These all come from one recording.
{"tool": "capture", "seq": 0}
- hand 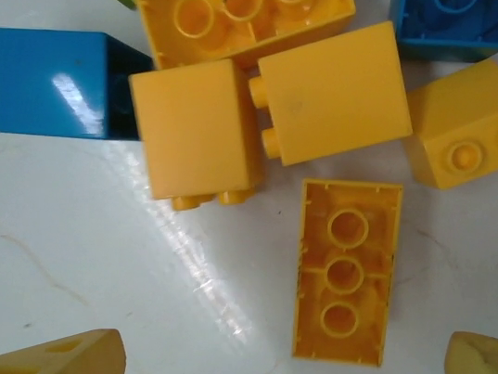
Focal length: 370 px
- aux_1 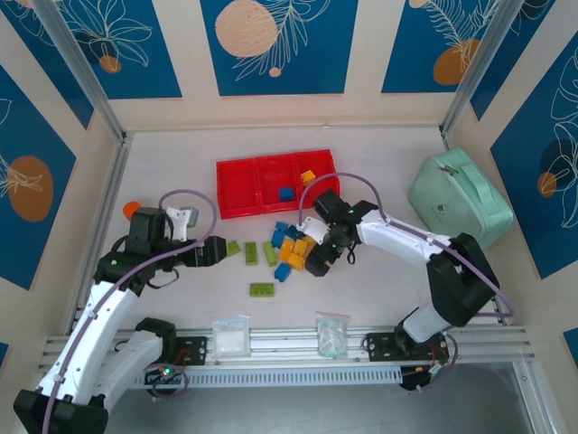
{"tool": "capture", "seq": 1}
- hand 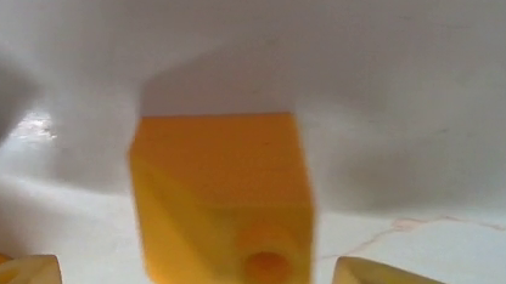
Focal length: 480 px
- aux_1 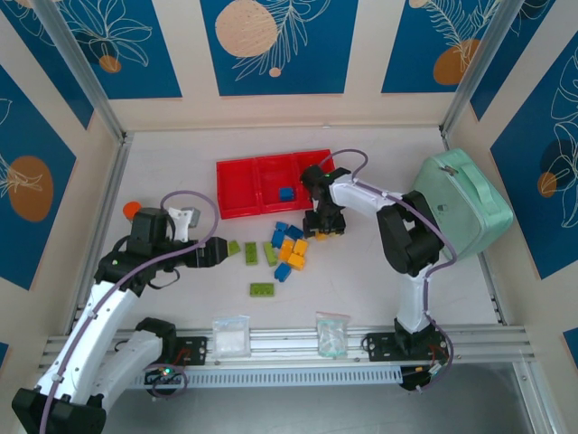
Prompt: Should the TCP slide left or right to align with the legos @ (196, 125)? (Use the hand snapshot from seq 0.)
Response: left

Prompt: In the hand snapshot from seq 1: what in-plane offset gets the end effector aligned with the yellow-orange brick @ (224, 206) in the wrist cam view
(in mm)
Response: right by 4; up by 25

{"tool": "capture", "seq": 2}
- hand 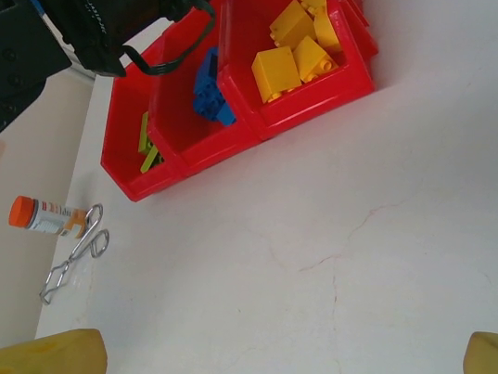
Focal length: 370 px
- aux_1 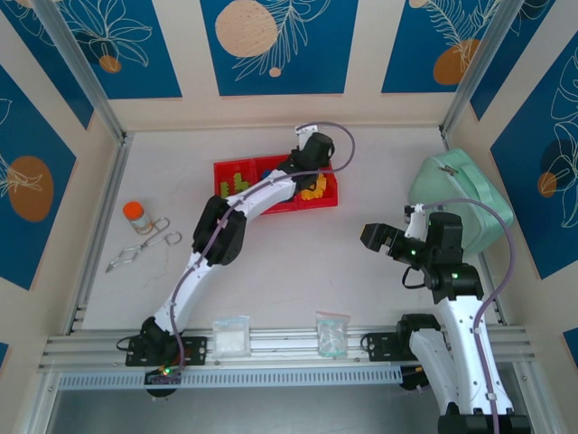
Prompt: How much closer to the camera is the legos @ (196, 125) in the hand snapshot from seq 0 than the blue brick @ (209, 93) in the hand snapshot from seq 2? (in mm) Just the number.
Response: 293

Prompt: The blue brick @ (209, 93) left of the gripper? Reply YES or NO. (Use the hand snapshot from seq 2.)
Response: YES

